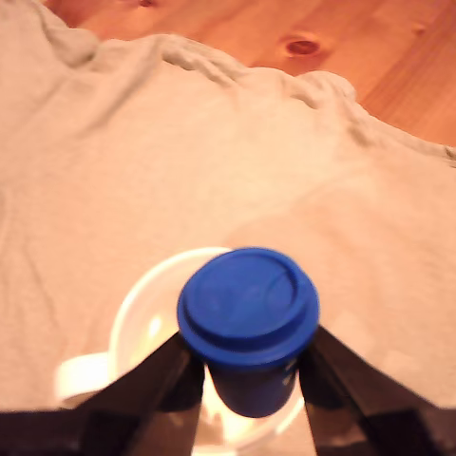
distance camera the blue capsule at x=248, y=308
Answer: 10.0 centimetres
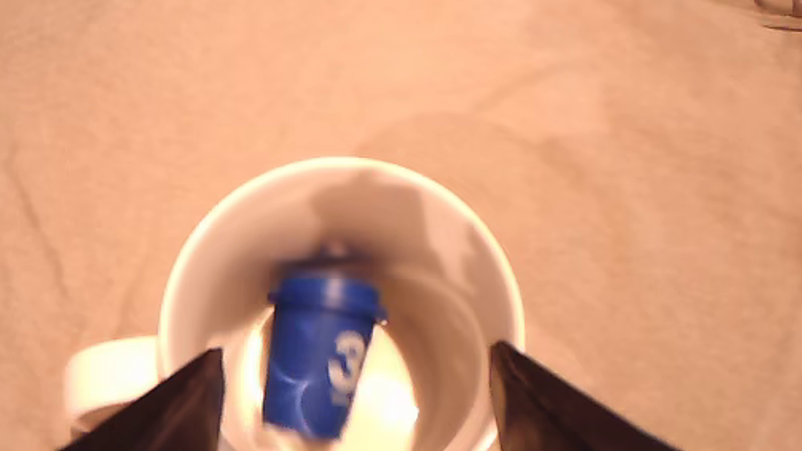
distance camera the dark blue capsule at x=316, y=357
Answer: 18.4 centimetres
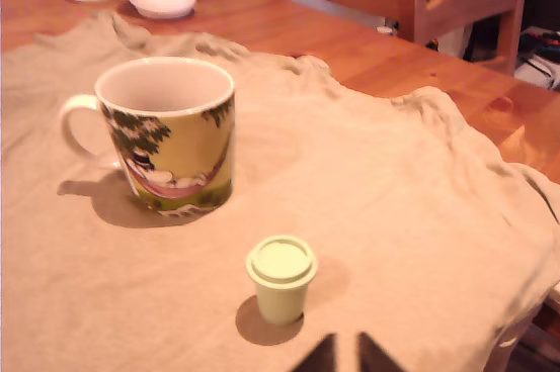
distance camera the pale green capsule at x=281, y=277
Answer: 22.1 centimetres
